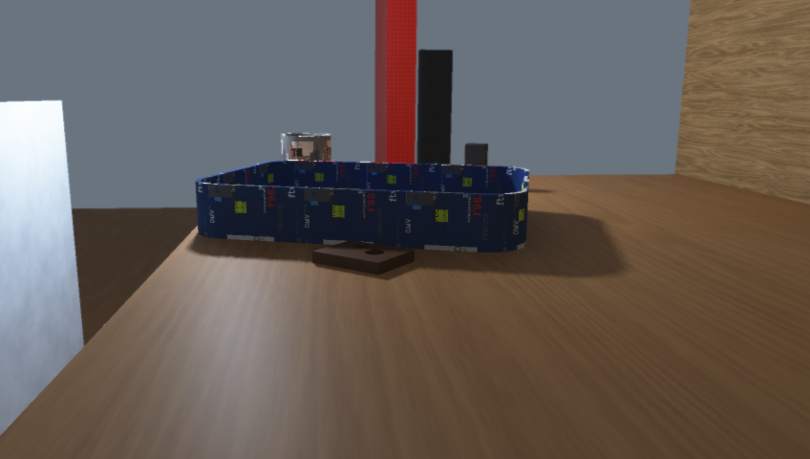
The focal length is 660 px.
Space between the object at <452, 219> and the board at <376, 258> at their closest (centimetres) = 2.3
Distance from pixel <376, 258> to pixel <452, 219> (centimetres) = 11.1
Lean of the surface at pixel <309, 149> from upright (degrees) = 1
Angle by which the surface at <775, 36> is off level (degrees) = 90
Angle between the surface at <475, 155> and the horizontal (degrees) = 90
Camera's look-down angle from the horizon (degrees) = 12
